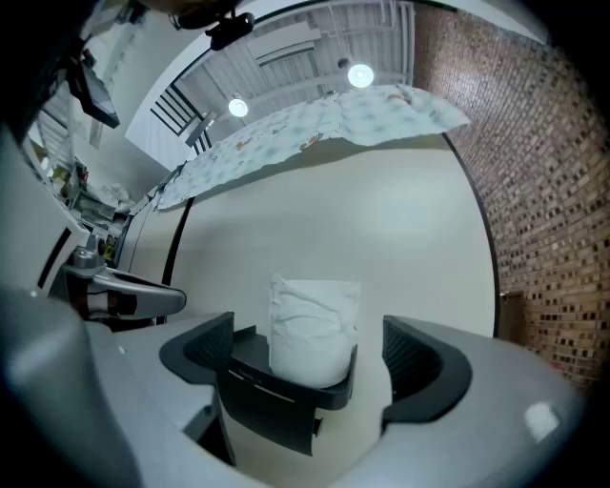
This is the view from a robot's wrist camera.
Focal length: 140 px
Input: Which is farther out, the point at x=270, y=201 or the point at x=414, y=165? Format: JSON
Output: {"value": "point at x=270, y=201"}
Input: Which is farther out, the point at x=396, y=236 or the point at x=289, y=199? Format: JSON
Output: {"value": "point at x=289, y=199"}
Input: Which is farther out, the point at x=422, y=153 or the point at x=358, y=120? Format: JSON
Output: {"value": "point at x=358, y=120"}
Input: Depth of the point at x=229, y=129 from the viewer? Answer in inches. Format: JSON
Output: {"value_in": 107.4}
Input: How much is the distance from the point at x=229, y=129 to the point at x=358, y=120? Answer in inches. Format: JSON
Output: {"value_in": 158.7}
